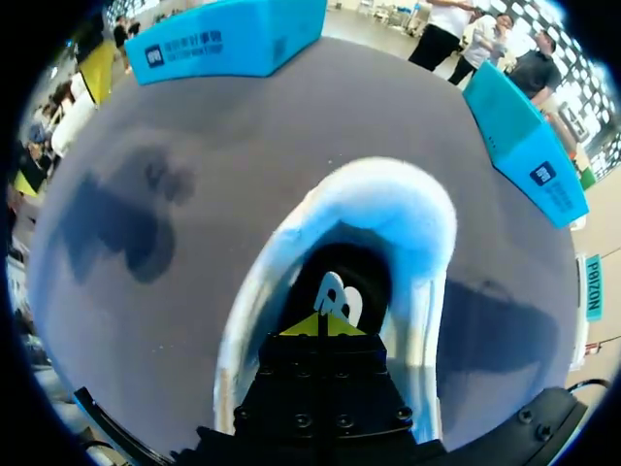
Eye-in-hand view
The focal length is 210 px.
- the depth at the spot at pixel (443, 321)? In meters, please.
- Somewhere near 0.160 m.
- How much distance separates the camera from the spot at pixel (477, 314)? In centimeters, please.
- It's roughly 16.7 cm from the lens.
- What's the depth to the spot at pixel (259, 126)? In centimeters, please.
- 19.7 cm or so.
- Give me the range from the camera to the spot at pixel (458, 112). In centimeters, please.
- Somewhere near 29.6 cm.
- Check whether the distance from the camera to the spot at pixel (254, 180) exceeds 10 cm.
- yes
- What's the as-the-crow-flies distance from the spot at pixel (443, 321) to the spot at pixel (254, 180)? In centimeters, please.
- It's about 22.3 cm.
